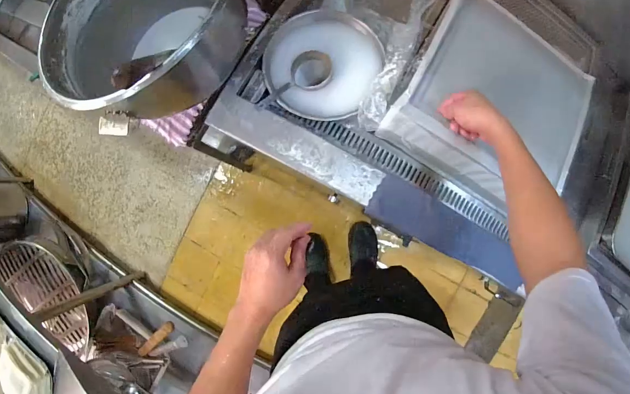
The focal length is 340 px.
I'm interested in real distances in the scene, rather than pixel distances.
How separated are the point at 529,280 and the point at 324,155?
0.418 m

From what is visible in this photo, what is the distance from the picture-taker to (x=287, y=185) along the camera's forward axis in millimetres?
1410

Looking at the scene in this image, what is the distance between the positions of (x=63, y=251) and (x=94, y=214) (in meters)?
0.425

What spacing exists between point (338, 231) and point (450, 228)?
31.39 inches

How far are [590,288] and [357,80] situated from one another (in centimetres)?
53.8

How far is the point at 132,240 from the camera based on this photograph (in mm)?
1445

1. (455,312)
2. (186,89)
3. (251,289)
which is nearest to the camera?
(251,289)

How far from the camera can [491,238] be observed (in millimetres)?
658

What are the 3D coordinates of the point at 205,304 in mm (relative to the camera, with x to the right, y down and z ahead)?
(-507, 475, 1423)

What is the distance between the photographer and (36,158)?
57.59 inches

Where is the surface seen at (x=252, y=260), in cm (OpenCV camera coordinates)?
(-8.5, 8.4, 44.3)

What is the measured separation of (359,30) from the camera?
642 millimetres

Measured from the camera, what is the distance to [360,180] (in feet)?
2.054

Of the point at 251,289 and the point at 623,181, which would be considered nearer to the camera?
the point at 251,289

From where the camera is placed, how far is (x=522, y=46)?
1.920ft

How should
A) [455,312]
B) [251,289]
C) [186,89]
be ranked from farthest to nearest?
[455,312], [186,89], [251,289]

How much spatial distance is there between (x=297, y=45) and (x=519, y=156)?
473mm

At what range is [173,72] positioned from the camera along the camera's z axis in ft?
1.709

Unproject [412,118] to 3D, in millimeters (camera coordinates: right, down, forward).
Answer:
(171, -143, 576)

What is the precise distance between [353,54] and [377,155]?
218mm

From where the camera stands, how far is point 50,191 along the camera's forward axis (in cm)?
146.7
